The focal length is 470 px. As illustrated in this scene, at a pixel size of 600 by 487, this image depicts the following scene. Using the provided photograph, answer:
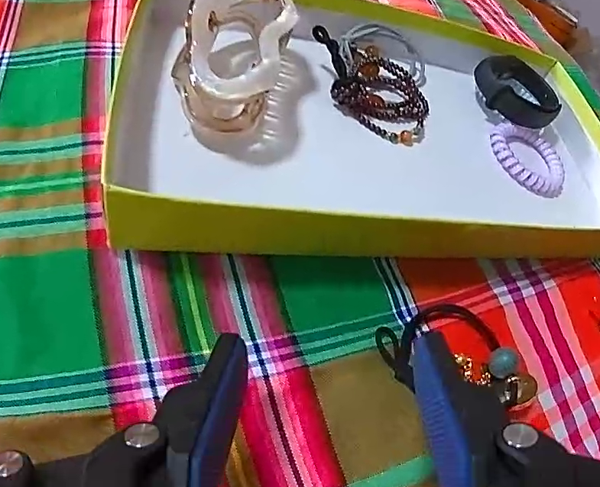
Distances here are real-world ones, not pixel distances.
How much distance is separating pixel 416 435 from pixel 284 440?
4.8 centimetres

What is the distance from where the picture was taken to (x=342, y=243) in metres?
0.169

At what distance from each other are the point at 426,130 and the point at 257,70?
106mm

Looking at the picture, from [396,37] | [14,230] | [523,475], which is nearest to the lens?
[523,475]

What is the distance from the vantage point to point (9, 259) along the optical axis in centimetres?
14.5

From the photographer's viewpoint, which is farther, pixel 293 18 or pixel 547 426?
pixel 293 18

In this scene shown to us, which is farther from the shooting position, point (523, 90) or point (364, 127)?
point (523, 90)

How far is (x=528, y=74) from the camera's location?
278 millimetres

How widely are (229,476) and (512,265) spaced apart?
158 mm

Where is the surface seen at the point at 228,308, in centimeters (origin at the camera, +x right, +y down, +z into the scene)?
(-2.5, 2.2, 16.1)

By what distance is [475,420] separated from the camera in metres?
0.082

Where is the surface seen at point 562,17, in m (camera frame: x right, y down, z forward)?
(0.676, -0.583, 0.976)

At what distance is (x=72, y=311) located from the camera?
144 millimetres

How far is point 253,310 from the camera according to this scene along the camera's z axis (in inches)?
6.43

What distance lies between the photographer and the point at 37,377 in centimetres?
12.8

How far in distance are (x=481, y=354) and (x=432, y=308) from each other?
29 millimetres

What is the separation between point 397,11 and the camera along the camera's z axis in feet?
0.816

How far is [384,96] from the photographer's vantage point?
24.2cm

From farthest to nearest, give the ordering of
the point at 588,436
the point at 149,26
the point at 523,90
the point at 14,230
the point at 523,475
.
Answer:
the point at 523,90 → the point at 149,26 → the point at 588,436 → the point at 14,230 → the point at 523,475

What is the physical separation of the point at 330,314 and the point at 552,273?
4.91 inches

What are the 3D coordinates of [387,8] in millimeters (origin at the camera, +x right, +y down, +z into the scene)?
(49, -137, 246)

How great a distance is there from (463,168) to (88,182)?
0.179 m

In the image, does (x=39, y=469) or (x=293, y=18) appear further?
(x=293, y=18)
